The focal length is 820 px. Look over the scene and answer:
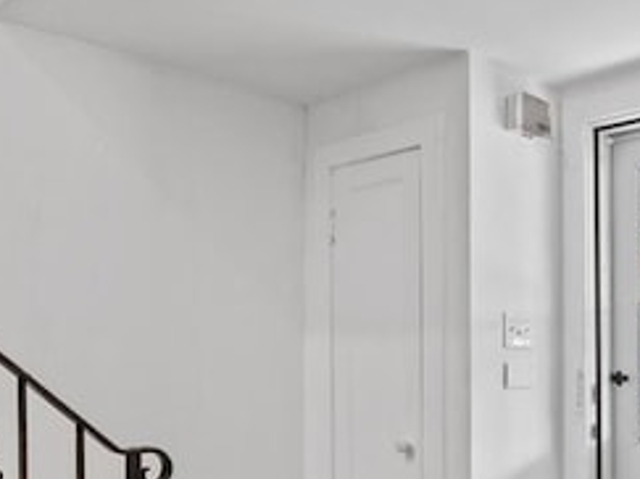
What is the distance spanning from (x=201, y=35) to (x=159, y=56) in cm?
26

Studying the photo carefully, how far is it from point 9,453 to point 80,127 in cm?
108

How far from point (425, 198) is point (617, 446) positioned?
3.91 ft

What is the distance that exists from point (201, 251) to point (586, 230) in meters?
1.45

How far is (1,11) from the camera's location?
2708 mm

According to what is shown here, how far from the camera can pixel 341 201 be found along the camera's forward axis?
3.34 meters

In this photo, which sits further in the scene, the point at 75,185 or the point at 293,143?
the point at 293,143

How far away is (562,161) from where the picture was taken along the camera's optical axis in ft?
10.4

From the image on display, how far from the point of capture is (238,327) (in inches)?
126

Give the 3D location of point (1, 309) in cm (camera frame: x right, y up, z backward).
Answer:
(-97, -23, -264)

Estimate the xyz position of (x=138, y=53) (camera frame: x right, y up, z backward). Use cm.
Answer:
(-61, 62, -302)

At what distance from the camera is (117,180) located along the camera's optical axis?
2.95 m

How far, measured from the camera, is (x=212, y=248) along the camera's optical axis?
3.16 metres

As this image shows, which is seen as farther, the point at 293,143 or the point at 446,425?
the point at 293,143

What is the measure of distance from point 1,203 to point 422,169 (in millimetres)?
1404

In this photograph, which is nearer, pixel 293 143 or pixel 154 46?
pixel 154 46

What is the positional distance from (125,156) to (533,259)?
1502 millimetres

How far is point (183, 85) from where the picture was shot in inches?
124

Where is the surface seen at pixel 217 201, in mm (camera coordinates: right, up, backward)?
(-374, 128, -3197)

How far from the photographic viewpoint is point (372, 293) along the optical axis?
3.16 metres

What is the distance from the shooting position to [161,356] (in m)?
2.96
